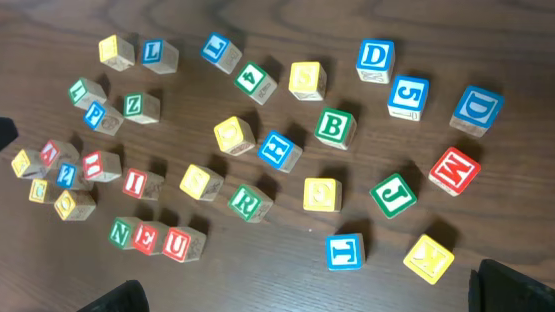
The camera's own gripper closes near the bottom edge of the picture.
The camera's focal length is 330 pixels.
tool tip to the blue cube located at column 408, row 95 along axis (centimeters)	22.3
tool tip to the yellow cube located at column 428, row 260 along axis (centimeters)	14.4
sideways alignment to the blue cube located at column 408, row 95 (centimeters)	9.5 to the right
the yellow cube located at column 428, row 260 horizontal side vs hand	right
